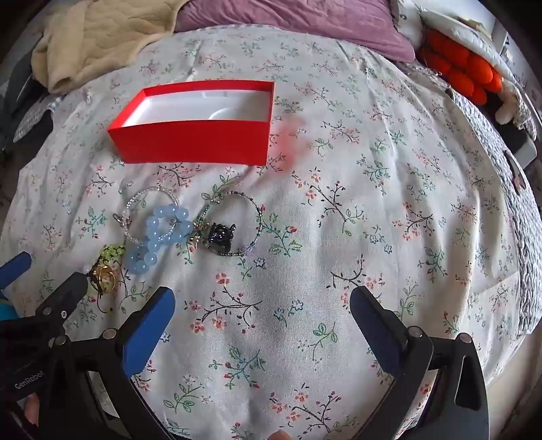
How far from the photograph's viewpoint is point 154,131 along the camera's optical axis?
0.552 feet

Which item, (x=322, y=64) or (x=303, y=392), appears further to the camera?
(x=322, y=64)

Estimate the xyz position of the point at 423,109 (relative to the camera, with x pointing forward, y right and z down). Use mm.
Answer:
(283, 329, -248)

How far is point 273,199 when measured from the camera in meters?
0.19

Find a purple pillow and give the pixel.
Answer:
(298, 24)

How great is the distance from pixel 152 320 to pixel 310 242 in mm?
138

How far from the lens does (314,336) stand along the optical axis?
143mm

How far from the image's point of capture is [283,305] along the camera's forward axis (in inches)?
6.05

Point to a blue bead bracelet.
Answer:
(159, 233)

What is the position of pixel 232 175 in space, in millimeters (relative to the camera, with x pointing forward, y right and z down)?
(208, -34, -55)

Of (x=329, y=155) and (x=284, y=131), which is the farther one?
(x=284, y=131)

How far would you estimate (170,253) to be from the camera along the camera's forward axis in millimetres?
170

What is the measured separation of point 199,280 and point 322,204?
13.1 cm

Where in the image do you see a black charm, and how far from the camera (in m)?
(222, 237), 0.172 m

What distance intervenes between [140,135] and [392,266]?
282 mm

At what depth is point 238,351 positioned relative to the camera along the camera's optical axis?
0.14 meters

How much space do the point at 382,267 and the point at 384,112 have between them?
272 millimetres

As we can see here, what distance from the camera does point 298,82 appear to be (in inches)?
11.15

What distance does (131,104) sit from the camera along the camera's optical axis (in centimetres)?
18.6

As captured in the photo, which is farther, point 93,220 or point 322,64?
point 322,64
